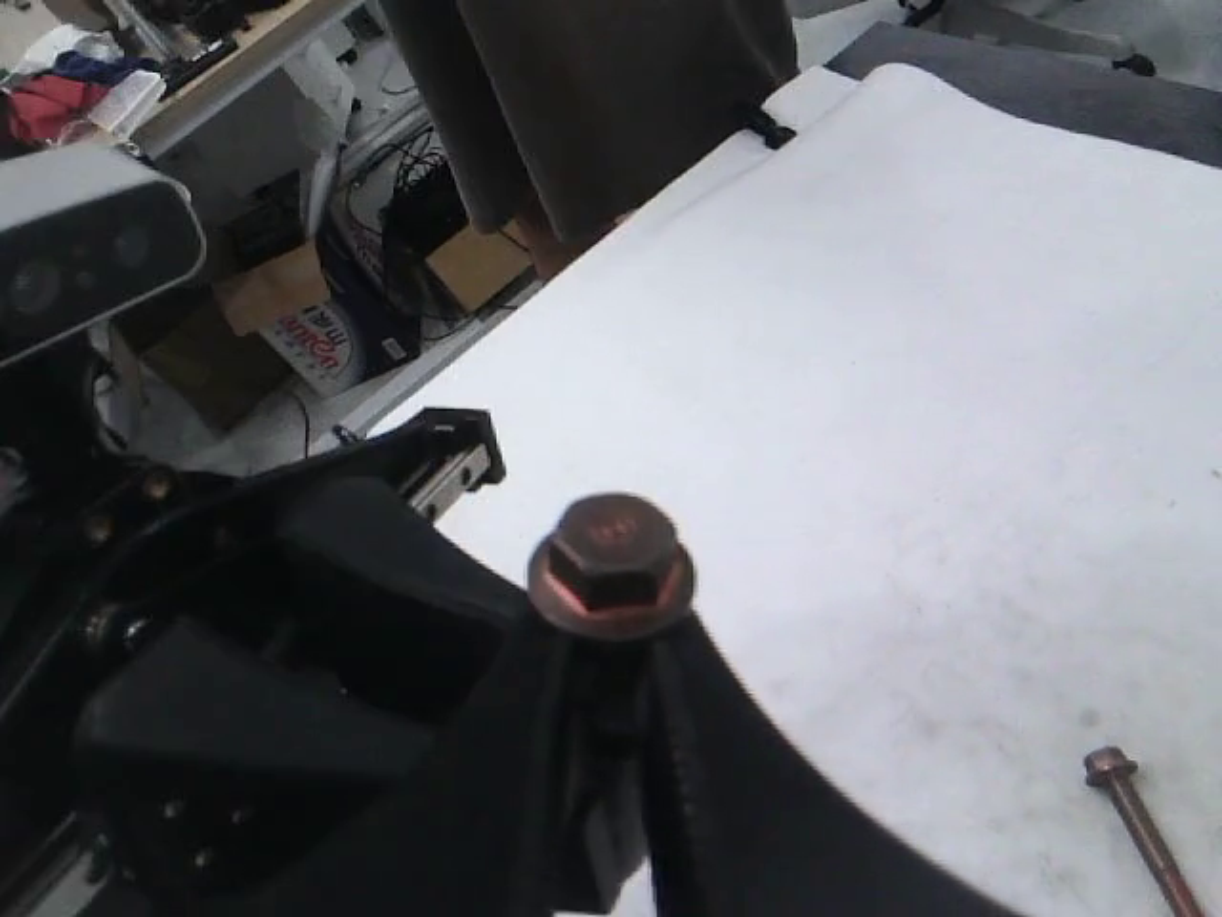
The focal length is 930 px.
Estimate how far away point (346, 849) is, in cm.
6.7
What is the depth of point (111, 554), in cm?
16.0
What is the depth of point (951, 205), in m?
0.62
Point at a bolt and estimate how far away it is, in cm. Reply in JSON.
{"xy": [613, 577], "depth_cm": 11.2}
